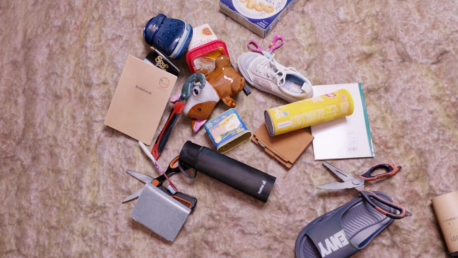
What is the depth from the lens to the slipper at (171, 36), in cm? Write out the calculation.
Opposite edges: (146, 24), (188, 45)
Real size parallel to the image plane ≈ 13.2 cm
Size in pixels = √((188 − 146)² + (45 − 24)²) = 47 px
Focal length ≈ 330 px
Depth = focal length × real size ÷ size in pixels = 330 × 13.2 ÷ 47 = 92.7 cm
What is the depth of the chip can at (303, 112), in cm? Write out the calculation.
Opposite edges: (265, 124), (353, 100)
Real size parallel to the image plane ≈ 22.7 cm
Size in pixels = √((353 − 265)² + (124 − 100)²) = 91 px
Depth = focal length × real size ÷ size in pixels = 330 × 22.7 ÷ 91 = 82.3 cm
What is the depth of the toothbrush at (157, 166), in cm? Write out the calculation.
Opposite edges: (138, 140), (177, 191)
Real size parallel to the image plane ≈ 16.8 cm
Size in pixels = √((177 − 138)² + (191 − 140)²) = 64 px
Depth = focal length × real size ÷ size in pixels = 330 × 16.8 ÷ 64 = 86.6 cm
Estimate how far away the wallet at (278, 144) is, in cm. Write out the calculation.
Opposite edges: (261, 123), (302, 153)
Real size parallel to the image plane ≈ 13.1 cm
Size in pixels = √((302 − 261)² + (153 − 123)²) = 51 px
Depth = focal length × real size ÷ size in pixels = 330 × 13.1 ÷ 51 = 84.8 cm
